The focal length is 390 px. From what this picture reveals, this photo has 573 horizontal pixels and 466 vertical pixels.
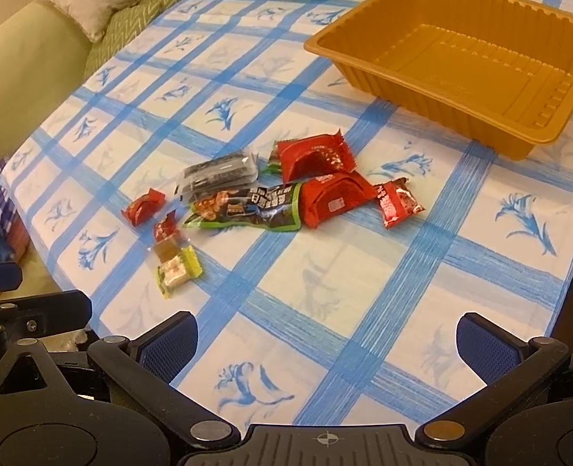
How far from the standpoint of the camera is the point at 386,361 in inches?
10.02

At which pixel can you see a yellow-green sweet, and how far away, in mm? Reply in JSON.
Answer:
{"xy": [178, 270], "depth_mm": 336}

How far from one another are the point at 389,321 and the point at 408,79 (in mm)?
201

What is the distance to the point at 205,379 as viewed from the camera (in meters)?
0.286

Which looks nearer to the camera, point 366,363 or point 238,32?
point 366,363

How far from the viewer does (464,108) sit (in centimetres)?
27.8

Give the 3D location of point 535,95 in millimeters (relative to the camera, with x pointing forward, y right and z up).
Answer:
(339, 257, 143)

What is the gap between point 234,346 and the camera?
29.5 cm

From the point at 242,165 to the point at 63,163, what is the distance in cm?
33.3

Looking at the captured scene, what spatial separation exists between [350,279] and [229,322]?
0.100 meters

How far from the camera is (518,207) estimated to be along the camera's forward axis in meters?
0.286

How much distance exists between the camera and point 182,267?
33.7 cm

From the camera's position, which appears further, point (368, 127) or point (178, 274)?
point (368, 127)

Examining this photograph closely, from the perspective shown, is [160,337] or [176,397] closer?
[176,397]

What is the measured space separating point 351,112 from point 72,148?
42.0 cm

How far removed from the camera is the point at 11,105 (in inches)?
44.38

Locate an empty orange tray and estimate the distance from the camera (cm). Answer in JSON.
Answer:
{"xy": [467, 59], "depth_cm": 39.8}

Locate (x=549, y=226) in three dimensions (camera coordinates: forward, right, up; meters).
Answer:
(0.266, 0.206, 0.004)

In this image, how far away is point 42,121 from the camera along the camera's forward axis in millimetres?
1226
